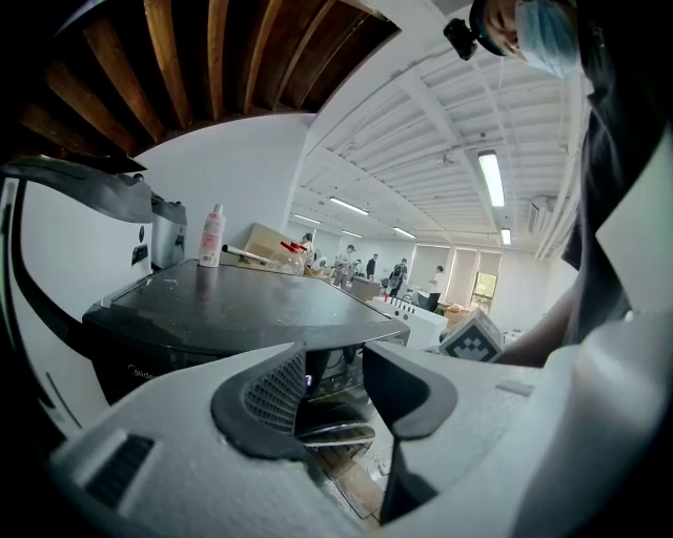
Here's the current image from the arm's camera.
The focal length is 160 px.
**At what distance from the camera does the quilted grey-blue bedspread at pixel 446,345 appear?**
I can't answer that: there isn't a quilted grey-blue bedspread in the photo.

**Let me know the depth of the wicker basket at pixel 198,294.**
This photo doesn't show any wicker basket.

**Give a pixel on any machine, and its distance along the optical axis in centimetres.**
231,306, 25.6 centimetres

